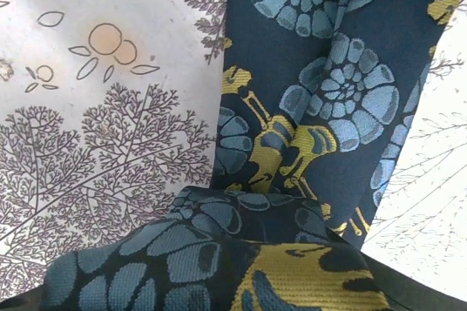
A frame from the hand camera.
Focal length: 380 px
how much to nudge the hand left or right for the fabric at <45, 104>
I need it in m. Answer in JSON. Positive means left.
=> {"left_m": 0.068}
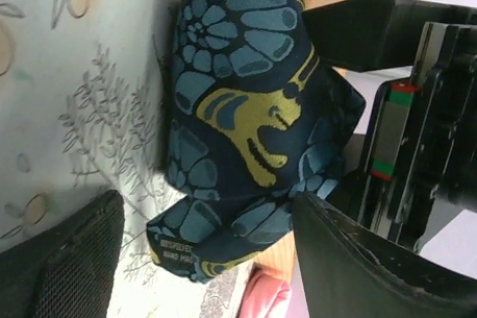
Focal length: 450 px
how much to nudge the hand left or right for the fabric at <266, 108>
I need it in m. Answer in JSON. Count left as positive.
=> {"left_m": -0.018}
